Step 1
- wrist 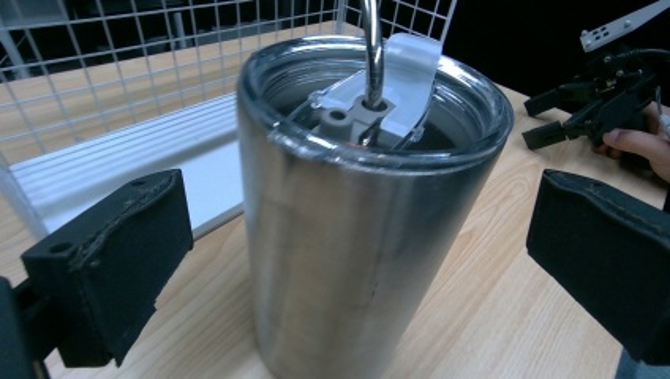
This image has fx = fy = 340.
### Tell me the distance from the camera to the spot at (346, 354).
Its depth is about 6.0 inches.

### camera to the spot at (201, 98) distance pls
The camera is 15.6 inches from the spot at (201, 98).

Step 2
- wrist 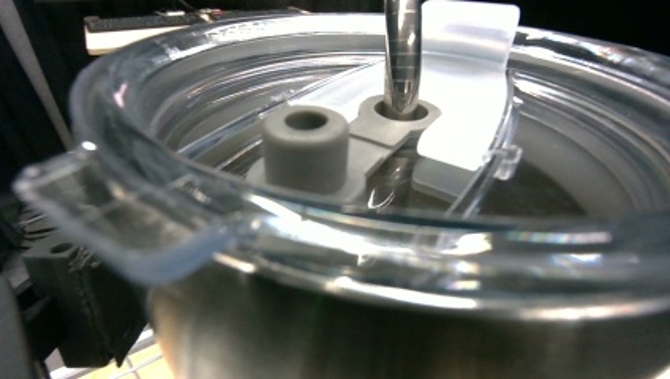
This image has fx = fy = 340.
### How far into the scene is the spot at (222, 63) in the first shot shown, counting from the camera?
18.3 inches or so.

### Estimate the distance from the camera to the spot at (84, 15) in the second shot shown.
56.5 inches or so.

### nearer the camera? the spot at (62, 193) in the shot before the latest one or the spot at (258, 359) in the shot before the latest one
The spot at (258, 359) in the shot before the latest one is nearer.

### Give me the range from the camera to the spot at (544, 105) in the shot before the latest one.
The camera is 18.0 inches from the spot at (544, 105) in the shot before the latest one.

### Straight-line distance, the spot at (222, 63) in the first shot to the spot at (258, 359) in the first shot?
About 15.5 inches apart.

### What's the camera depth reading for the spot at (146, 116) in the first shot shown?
Around 14.0 inches.

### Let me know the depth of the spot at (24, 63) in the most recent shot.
About 57.4 inches from the camera.

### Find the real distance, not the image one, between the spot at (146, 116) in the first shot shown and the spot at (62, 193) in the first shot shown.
About 5.0 inches.

